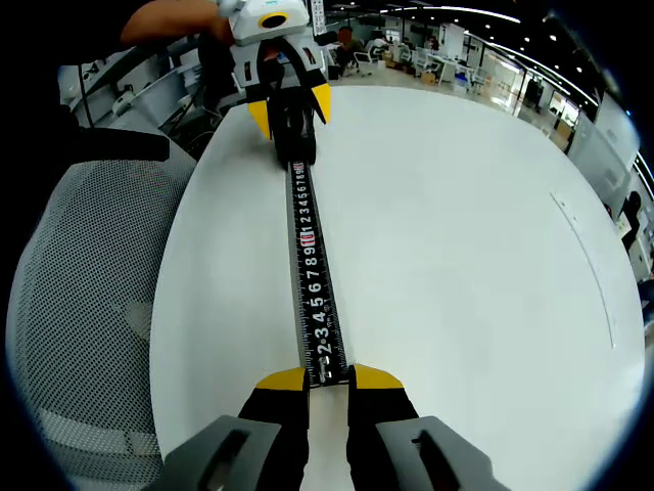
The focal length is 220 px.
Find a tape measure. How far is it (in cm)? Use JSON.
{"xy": [325, 363], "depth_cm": 10.9}
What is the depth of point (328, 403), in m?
0.111
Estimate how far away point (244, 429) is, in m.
0.049
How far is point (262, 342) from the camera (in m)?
0.132
